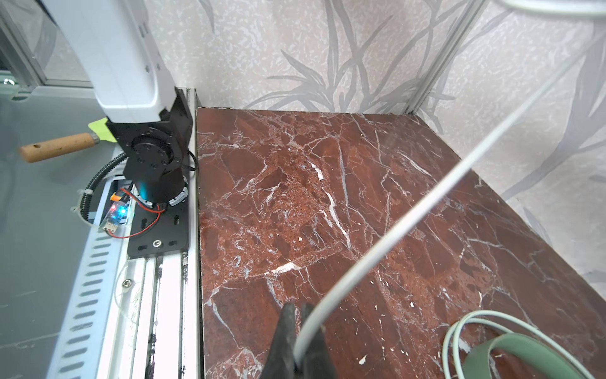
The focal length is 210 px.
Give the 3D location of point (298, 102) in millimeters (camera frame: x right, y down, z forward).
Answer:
(11, -256, 659)

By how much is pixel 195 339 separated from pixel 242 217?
0.529 ft

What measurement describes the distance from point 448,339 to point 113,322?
418 mm

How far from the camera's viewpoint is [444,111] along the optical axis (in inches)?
27.27

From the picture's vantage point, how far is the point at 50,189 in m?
0.307

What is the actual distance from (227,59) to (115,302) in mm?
507

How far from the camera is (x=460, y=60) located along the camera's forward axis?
0.638 meters

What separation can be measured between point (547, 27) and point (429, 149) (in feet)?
1.047

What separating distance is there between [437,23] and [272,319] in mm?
807

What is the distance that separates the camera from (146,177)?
0.273 metres

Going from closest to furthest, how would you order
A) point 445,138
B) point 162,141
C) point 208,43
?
point 162,141 → point 208,43 → point 445,138

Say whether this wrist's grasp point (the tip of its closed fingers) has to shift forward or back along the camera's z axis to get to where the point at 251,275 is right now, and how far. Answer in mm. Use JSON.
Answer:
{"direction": "forward", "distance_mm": 203}

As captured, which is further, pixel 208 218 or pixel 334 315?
pixel 208 218

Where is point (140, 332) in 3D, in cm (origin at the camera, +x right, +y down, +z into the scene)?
(-17.0, 14.5, 23.4)

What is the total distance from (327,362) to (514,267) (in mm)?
548

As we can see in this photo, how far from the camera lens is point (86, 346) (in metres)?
0.217

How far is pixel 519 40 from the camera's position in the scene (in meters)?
0.519

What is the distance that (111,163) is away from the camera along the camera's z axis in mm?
335

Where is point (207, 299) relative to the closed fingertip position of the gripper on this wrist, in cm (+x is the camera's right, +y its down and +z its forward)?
(-10.9, 7.7, 17.4)

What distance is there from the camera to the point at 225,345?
0.801ft

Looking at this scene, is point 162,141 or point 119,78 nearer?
point 119,78

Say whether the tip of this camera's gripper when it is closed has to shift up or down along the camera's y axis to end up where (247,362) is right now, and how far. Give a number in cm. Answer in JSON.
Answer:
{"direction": "down", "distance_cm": 12.9}

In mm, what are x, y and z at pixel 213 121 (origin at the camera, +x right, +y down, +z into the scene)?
(-186, -147, 483)

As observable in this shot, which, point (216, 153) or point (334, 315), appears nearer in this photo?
point (334, 315)

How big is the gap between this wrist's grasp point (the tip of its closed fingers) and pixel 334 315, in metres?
0.227

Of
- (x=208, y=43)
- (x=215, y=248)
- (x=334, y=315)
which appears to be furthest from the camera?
(x=208, y=43)

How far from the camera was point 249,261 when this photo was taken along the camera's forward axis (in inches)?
12.14
